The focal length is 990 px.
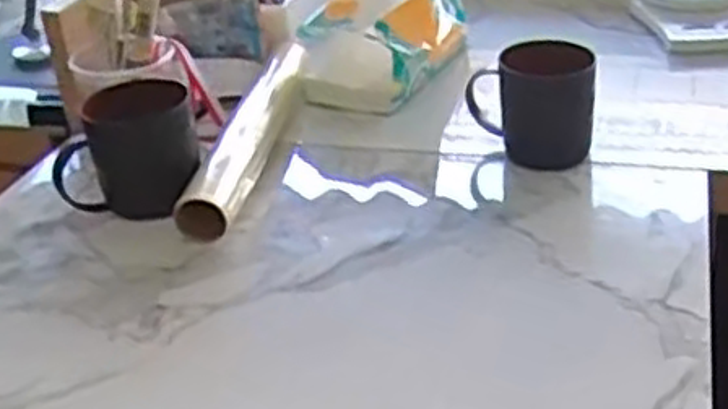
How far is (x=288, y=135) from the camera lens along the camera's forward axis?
1002 mm

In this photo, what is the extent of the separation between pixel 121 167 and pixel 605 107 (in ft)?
1.81

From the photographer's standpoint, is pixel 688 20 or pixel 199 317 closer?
pixel 199 317

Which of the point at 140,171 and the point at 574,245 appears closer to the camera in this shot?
the point at 574,245

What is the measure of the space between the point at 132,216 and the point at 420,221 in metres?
0.23

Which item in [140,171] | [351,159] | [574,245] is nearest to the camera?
[574,245]

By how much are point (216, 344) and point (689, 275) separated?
335 mm

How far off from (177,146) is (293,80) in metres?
0.20

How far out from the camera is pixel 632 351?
2.116 feet

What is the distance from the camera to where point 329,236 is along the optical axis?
31.09 inches

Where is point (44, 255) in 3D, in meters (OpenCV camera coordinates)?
(-0.242, 0.038, 0.815)

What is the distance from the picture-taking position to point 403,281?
0.73 m

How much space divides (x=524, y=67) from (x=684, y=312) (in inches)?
10.58

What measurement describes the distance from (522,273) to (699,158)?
499 mm

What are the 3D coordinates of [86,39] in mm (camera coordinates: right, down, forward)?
(-241, -147, 916)

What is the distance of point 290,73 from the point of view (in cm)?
100.7

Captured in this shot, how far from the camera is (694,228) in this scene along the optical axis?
2.426ft

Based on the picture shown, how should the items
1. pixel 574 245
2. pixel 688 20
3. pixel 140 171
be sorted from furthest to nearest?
pixel 688 20 → pixel 140 171 → pixel 574 245

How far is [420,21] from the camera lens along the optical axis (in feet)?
3.14

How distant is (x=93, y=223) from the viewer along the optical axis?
33.18 inches

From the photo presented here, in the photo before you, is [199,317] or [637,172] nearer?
[199,317]

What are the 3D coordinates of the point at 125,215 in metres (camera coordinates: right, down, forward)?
(-0.189, 0.007, 0.840)

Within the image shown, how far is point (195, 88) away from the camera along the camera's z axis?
96.6 cm
